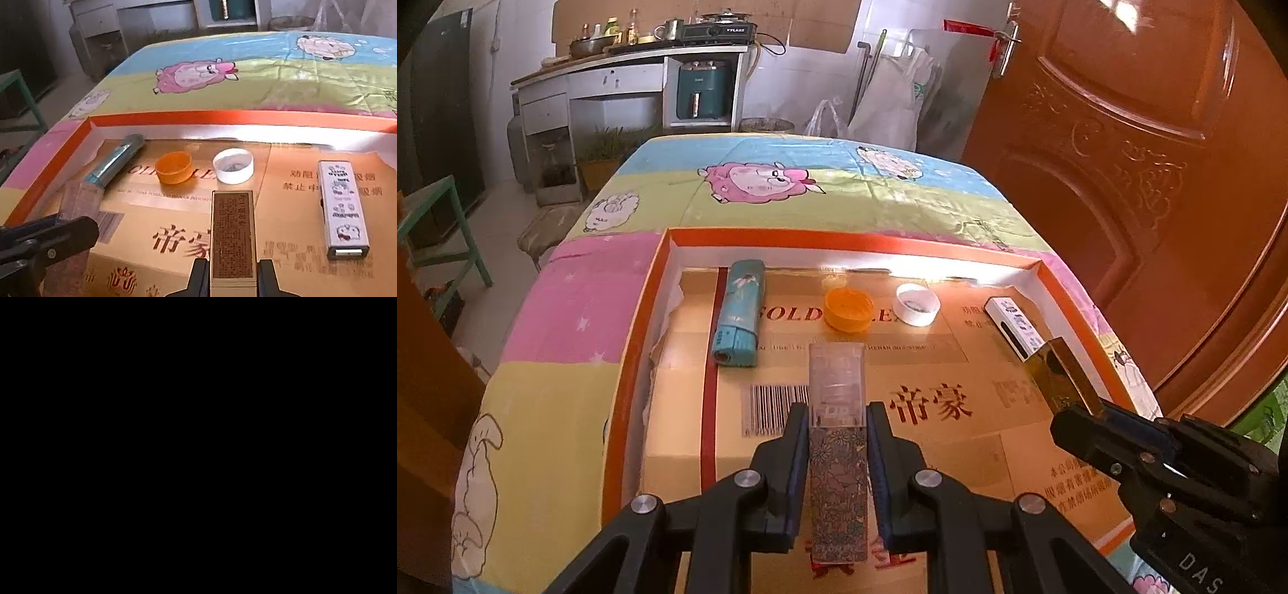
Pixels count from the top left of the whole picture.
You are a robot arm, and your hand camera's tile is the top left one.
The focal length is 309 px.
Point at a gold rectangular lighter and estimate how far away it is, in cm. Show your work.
Pixel: (232, 246)
Edge pixels: (210, 262), (257, 261)
Apparent size = sqrt((257 - 210)^2 + (262 - 261)^2) = 47 px
True size ≈ 1.7 cm
Depth = focal length * true size / apparent size = 309 * 1.7 / 47 = 11.2 cm
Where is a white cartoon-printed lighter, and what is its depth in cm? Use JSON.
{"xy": [342, 208], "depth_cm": 18.3}
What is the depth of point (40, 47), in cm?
211.0
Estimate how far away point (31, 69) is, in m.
2.08
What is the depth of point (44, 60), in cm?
219.4
